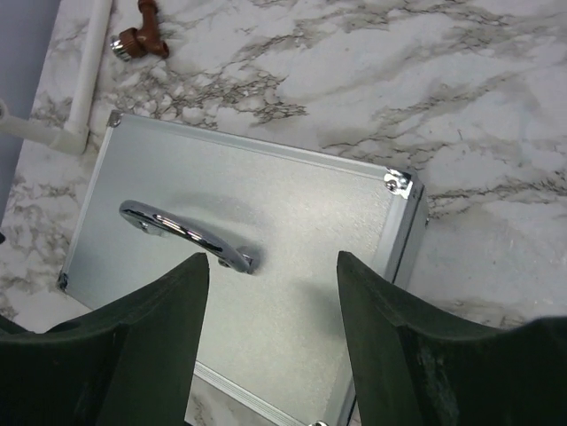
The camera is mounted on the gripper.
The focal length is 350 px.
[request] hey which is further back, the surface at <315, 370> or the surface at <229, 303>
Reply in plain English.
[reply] The surface at <229, 303> is farther.
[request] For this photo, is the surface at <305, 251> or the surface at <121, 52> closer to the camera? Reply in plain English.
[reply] Pretty sure it's the surface at <305, 251>.
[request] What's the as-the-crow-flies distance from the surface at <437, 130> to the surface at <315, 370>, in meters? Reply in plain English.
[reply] About 0.25 m.
